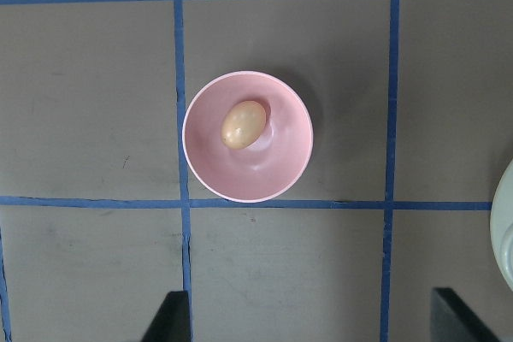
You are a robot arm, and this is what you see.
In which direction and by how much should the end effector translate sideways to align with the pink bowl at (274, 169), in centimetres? Left 1.5 cm
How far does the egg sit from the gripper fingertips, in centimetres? 28.3 cm
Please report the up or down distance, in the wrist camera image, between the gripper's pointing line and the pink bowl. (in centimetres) Up 1.3 cm
